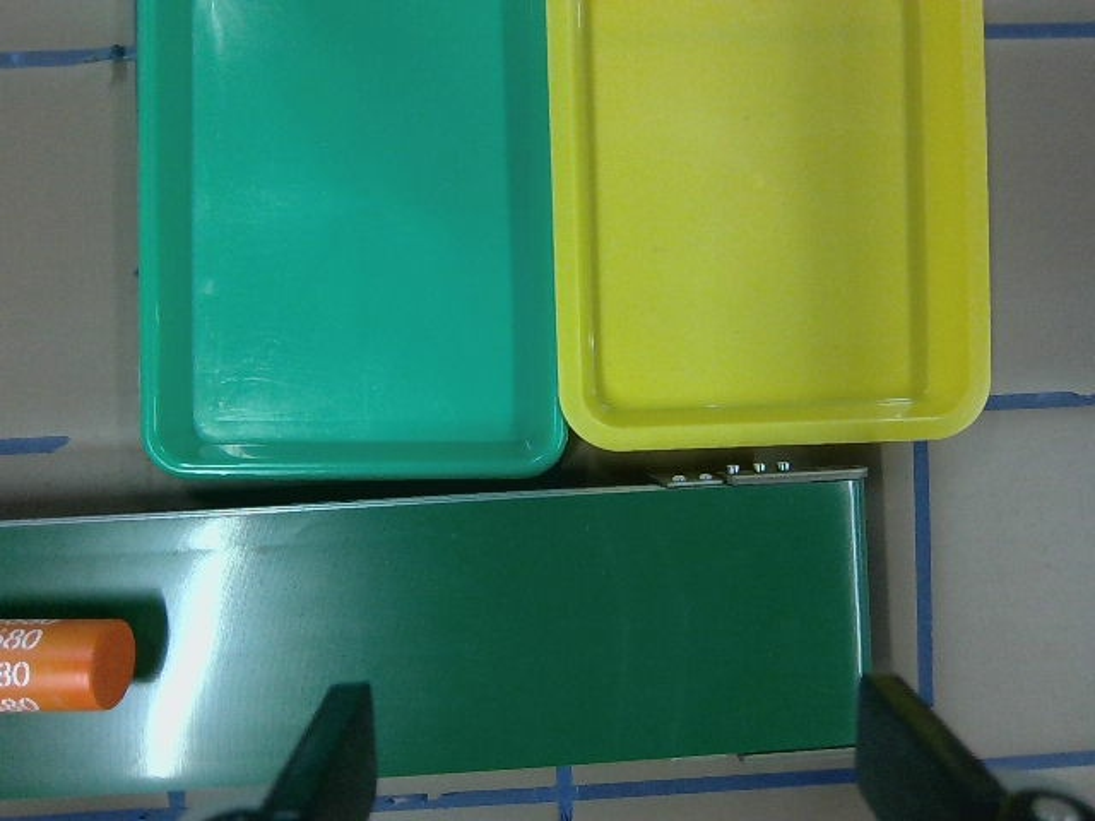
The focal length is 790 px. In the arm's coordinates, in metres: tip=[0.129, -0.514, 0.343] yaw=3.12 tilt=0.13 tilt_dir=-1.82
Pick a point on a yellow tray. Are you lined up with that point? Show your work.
Yellow tray: at (774, 187)
Where the gripper would land: (560, 534)
Gap right in the picture ≈ 0.142 m
Gap up in the picture ≈ 0.211 m
Picture right, in the arm's axes = (cos(yaw), sin(yaw)) = (cos(3.12), sin(3.12)) = (-1.000, 0.022)
Picture up, in the arm's axes = (-sin(yaw), cos(yaw)) = (-0.022, -1.000)
Move = gap right · picture right + gap up · picture up = 0.142 · (-1.000, 0.022) + 0.211 · (-0.022, -1.000) = (-0.147, -0.208) m
Target = tip + move = (0.129, -0.514) + (-0.147, -0.208) = (-0.018, -0.722) m
Distance to move = √((-0.147)² + (-0.208)²) = 0.255 m
Lined up (within 0.02 m)? 0.255 ≥ 0.02, so no
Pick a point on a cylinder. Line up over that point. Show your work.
Cylinder: at (62, 666)
Where the gripper would land: (560, 534)
Gap right in the picture ≈ -0.256 m
Gap up in the picture ≈ -0.059 m
Picture right, in the arm's axes = (cos(yaw), sin(yaw)) = (cos(3.12), sin(3.12)) = (-1.000, 0.022)
Picture up, in the arm's axes = (-sin(yaw), cos(yaw)) = (-0.022, -1.000)
Move = gap right · picture right + gap up · picture up = -0.256 · (-1.000, 0.022) + (-0.059) · (-0.022, -1.000) = (0.257, 0.053) m
Target = tip + move = (0.129, -0.514) + (0.257, 0.053) = (0.386, -0.461) m
Distance to move = √(0.257² + 0.053²) = 0.262 m
Lined up before the move (within 0.02 m)? 0.262 ≥ 0.02, so no
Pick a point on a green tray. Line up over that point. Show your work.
Green tray: at (348, 300)
Where the gripper would land: (560, 534)
Gap right in the picture ≈ -0.129 m
Gap up in the picture ≈ 0.142 m
Picture right, in the arm's axes = (cos(yaw), sin(yaw)) = (cos(3.12), sin(3.12)) = (-1.000, 0.022)
Picture up, in the arm's axes = (-sin(yaw), cos(yaw)) = (-0.022, -1.000)
Move = gap right · picture right + gap up · picture up = -0.129 · (-1.000, 0.022) + 0.142 · (-0.022, -1.000) = (0.126, -0.145) m
Target = tip + move = (0.129, -0.514) + (0.126, -0.145) = (0.255, -0.659) m
Distance to move = √(0.126² + (-0.145)²) = 0.192 m
Lined up before the move (within 0.02 m)? 0.192 ≥ 0.02, so no
